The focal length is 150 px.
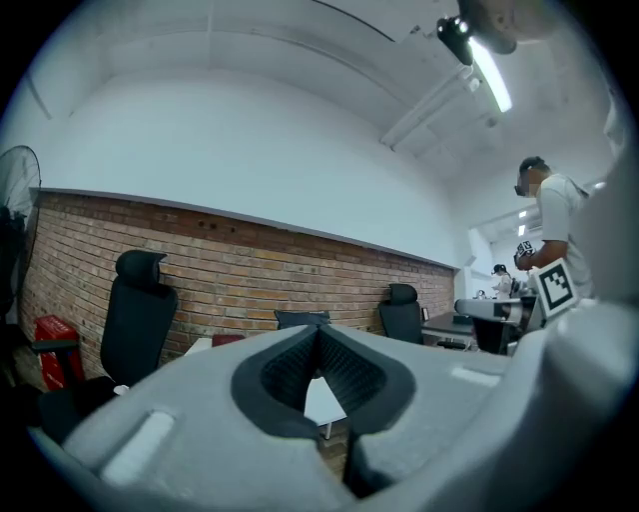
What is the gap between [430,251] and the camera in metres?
1.440

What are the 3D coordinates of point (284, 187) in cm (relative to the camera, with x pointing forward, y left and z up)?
(84.1, 20.7, 39.7)

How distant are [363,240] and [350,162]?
27.12 inches

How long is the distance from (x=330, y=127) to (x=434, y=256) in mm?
1722

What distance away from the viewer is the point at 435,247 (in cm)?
151.7

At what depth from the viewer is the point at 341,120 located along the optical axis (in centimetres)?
124.5

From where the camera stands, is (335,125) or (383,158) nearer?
(335,125)

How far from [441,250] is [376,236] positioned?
1.215 m

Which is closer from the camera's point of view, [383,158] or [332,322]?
[332,322]

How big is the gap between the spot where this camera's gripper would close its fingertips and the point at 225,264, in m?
0.833

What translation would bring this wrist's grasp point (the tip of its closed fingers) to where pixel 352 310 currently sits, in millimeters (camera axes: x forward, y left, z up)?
(935, -240, -357)

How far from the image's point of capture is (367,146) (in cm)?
131.9

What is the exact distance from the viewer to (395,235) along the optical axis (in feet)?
3.928

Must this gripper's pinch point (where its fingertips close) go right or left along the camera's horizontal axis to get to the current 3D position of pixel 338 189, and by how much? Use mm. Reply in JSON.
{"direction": "right", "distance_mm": 135}

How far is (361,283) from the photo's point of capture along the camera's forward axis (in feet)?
3.689

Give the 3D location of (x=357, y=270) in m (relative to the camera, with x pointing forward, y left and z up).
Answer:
(1.129, -0.299, -0.125)

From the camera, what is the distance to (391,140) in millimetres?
1448

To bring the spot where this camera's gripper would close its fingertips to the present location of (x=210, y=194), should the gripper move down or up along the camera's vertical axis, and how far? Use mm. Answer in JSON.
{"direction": "up", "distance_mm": 363}

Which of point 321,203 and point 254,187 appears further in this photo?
point 321,203

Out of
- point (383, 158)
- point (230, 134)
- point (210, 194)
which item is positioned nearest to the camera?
point (210, 194)

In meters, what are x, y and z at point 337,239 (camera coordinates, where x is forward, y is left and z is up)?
(1.007, -0.129, 0.099)

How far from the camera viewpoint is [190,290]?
647 mm

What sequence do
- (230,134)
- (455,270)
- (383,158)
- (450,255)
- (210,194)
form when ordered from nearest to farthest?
(210,194) < (230,134) < (383,158) < (450,255) < (455,270)

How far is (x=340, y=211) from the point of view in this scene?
3.240 ft

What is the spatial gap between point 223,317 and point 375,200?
1354 millimetres

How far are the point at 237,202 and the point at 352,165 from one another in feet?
3.155

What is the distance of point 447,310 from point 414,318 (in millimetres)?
1259
